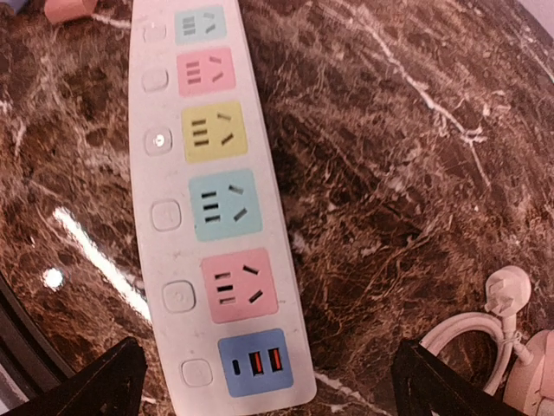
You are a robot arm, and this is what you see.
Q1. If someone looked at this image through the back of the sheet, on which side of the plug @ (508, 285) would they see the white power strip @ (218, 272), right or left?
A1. right

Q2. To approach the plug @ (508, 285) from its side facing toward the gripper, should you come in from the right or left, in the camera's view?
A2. left

